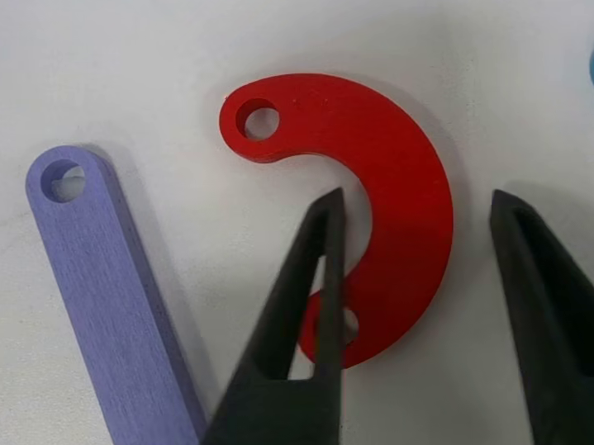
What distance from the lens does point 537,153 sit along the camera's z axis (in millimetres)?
122

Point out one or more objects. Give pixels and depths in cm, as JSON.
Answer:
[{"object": "red curve", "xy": [394, 212], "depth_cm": 11.9}, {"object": "purple strip", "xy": [109, 320], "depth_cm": 12.6}]

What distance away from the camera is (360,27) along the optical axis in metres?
0.134

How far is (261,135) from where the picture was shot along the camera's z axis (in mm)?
133

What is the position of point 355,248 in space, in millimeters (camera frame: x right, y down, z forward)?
(14, 6, 125)

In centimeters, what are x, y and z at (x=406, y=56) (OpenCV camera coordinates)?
(2.7, -4.1, 13.1)

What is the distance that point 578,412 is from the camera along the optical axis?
0.066 metres

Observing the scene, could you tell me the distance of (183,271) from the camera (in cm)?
13.2

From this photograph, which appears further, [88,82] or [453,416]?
[88,82]

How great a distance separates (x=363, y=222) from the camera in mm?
126

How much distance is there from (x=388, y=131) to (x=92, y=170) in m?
0.069

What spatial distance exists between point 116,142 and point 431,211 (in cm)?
7.9

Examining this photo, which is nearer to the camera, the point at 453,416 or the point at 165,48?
the point at 453,416

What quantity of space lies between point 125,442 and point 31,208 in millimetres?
57

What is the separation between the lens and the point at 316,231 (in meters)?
0.113

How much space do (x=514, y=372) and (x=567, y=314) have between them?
3.6 centimetres

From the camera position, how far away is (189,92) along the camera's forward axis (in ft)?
0.452
